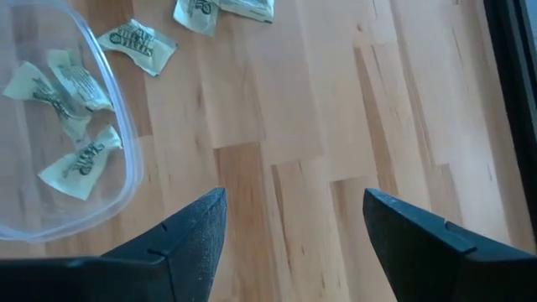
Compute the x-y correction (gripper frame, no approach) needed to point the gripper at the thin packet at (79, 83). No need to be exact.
left 15 cm, up 3 cm
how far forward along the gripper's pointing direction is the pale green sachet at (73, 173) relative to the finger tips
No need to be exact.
roughly 9 cm
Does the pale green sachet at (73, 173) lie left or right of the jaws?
left
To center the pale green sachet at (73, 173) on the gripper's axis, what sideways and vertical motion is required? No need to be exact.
left 16 cm, down 3 cm
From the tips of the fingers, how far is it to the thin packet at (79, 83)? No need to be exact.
roughly 19 cm
